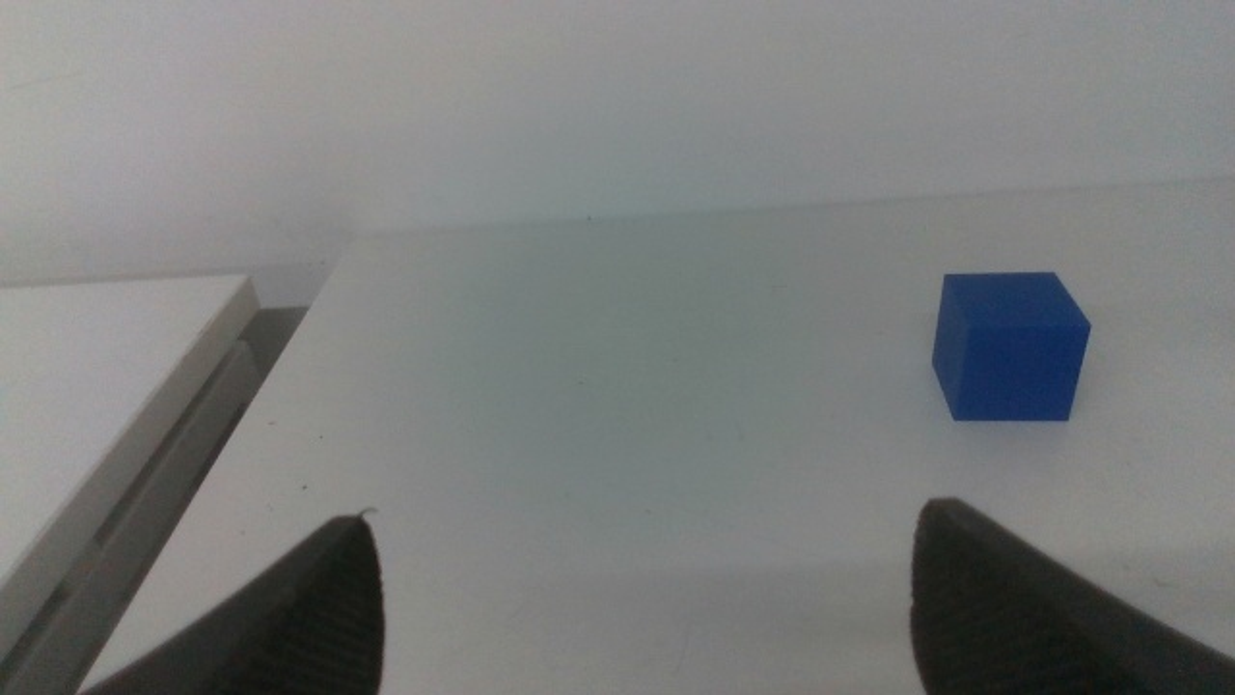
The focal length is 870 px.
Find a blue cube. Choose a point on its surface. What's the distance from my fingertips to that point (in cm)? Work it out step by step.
Where the fingertips would meet: pixel (654, 561), depth ≈ 11.9 cm
Blue cube: pixel (1014, 325), depth ≈ 38.2 cm
Ahead = object depth - fingertip depth = 38.2 - 11.9 = 26.3 cm
Right of the fingertips ≈ 16.5 cm
Down from the fingertips ≈ -4.0 cm
Straight-line distance = sqrt(ahead^2 + right^2 + down^2) = sqrt(26.3^2 + 16.5^2 + (-4.0)^2) = 31.3 cm
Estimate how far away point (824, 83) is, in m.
0.587
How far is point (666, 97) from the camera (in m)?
0.593
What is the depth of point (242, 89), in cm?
59.3
